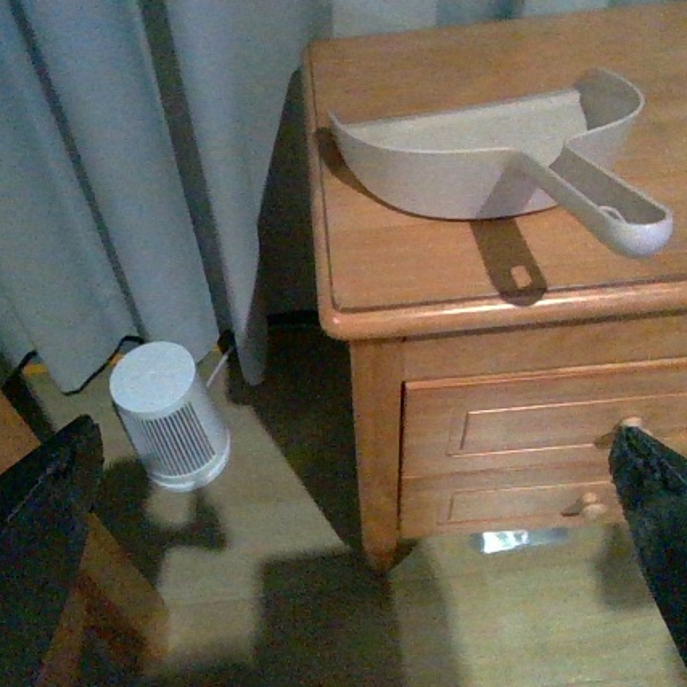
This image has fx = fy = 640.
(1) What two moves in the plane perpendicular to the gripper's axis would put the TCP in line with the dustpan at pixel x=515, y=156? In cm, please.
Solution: 12.4 cm right / 4.5 cm down
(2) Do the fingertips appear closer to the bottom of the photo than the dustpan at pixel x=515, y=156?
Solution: yes
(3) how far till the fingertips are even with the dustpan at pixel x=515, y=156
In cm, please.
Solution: 30.7 cm
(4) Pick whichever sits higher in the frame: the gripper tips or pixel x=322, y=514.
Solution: the gripper tips
